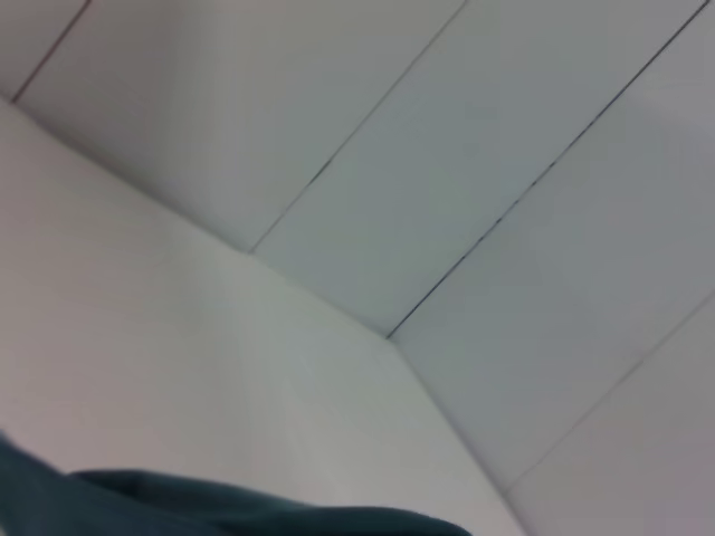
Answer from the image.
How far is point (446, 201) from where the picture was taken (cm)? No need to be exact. ~119 cm.
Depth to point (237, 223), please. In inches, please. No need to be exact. ~41 in.
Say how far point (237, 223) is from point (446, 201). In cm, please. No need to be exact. ~38 cm.
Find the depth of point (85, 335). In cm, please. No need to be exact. ~55 cm.
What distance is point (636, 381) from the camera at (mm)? ~1007 mm.
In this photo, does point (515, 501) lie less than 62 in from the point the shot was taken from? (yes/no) Yes.
